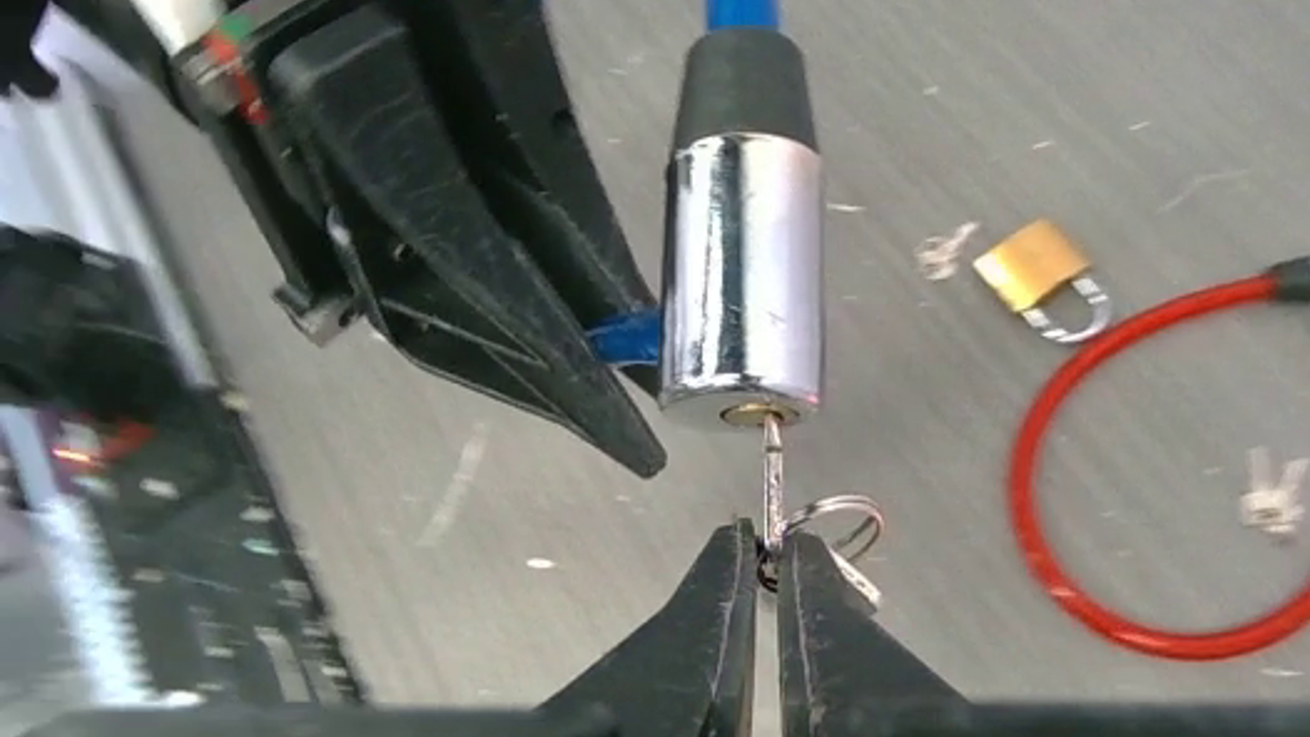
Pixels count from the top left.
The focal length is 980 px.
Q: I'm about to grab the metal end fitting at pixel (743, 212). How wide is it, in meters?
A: ~0.023 m
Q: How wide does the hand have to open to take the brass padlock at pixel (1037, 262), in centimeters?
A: ~4.9 cm
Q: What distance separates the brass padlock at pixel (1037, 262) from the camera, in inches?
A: ~21.0 in
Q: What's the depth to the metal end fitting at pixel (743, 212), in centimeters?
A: ~14.2 cm
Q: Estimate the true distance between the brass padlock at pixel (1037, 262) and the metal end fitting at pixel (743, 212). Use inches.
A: ~16.6 in
